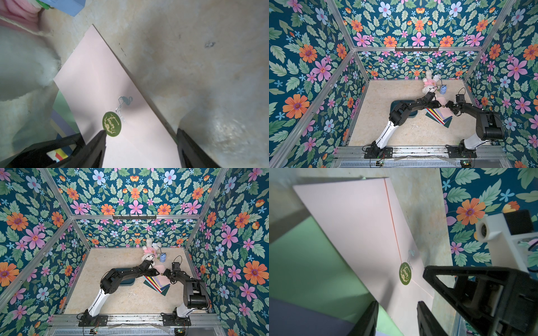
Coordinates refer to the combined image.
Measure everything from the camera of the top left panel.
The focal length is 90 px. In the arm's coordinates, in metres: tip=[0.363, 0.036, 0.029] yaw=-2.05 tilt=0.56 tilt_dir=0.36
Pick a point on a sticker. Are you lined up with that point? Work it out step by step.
Sticker: pixel (111, 124)
Spot straight below the gripper: (145, 126)
Error right in the picture: about -0.050 m
Error up in the picture: about -0.009 m, after correcting for the viewing angle (in raw pixels, the point is above the landing spot)
Picture right, in the arm's axes = (cos(yaw), sin(yaw)) = (cos(-2.05), sin(-2.05)) = (-0.461, -0.887)
Picture up, in the arm's axes = (-sin(yaw), cos(yaw)) = (0.887, -0.461)
Move = error right * picture right + error up * picture up = -0.050 * (-0.461, -0.887) + (-0.009) * (0.887, -0.461) = (0.015, 0.048) m
Target = tip + move = (0.363, 0.036) + (0.015, 0.048) = (0.378, 0.084) m
Length of the move = sqrt(0.015^2 + 0.048^2) = 0.050 m
Lined up (within 0.02 m)? 0.050 >= 0.02, so no
